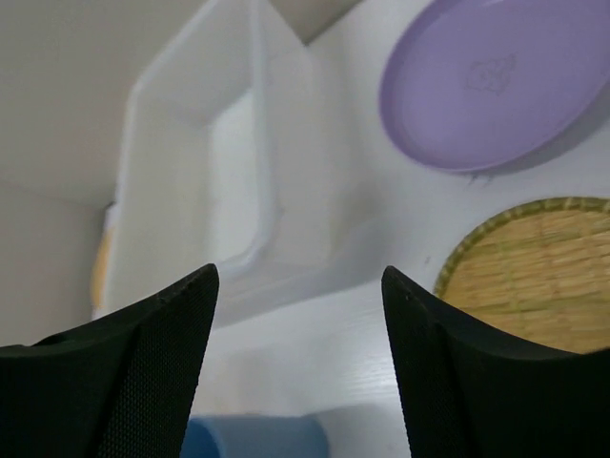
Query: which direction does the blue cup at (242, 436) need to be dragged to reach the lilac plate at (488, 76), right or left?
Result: right
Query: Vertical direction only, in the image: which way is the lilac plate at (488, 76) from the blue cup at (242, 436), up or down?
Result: up
